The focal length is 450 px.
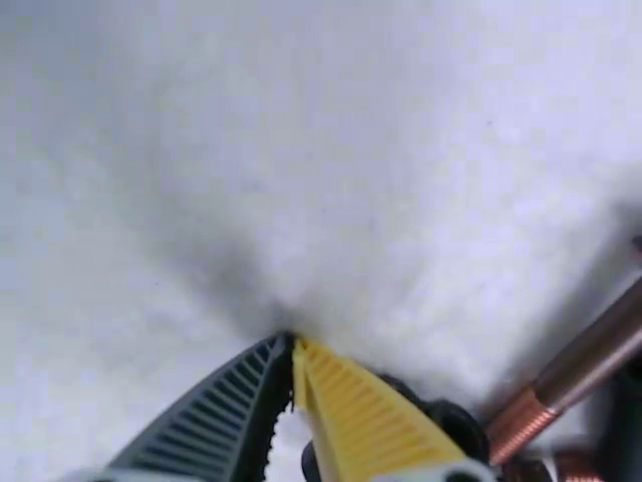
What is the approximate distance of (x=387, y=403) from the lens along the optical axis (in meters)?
0.095

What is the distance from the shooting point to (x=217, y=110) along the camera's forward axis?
9.3cm

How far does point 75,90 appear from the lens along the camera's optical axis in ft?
0.314

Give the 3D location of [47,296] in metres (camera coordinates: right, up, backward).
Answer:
(-0.078, -0.016, -0.129)

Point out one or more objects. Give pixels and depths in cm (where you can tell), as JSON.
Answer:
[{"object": "sleeve", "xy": [441, 416]}, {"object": "bolt", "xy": [572, 377], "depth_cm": 10.4}]

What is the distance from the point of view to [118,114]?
0.318 ft

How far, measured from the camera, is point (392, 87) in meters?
0.086

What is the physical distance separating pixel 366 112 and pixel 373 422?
0.201 ft

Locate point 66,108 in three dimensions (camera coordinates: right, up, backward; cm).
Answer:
(-5.5, 2.9, -9.8)

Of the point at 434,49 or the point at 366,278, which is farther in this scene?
the point at 366,278

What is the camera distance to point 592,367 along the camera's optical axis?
0.329ft

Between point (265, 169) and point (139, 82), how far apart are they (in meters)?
0.030

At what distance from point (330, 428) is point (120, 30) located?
0.087 m

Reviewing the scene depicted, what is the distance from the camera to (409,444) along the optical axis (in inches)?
3.33

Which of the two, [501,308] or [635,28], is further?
[501,308]

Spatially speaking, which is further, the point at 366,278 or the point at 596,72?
the point at 366,278

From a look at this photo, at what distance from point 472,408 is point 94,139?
11.7 cm

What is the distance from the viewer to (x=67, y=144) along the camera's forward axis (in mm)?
102
